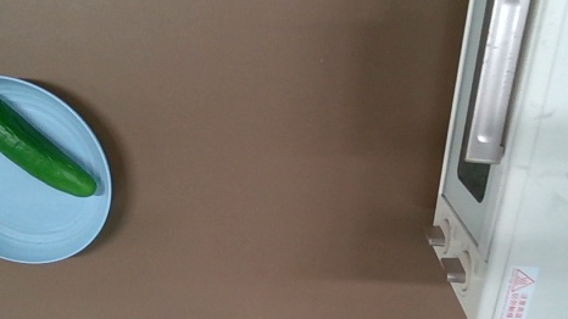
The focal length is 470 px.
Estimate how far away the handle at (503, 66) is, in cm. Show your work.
Physical size ~ 2.4 cm
Edge pixels: (483, 62), (516, 69)
Size in pixels = sqrt((516 - 483)**2 + (69 - 62)**2) = 34 px
Distance = focal length * physical size / size in pixels = 470 * 2.4 / 34 = 33.2 cm
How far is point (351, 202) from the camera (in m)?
0.571
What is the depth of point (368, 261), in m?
0.601
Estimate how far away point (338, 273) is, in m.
0.609
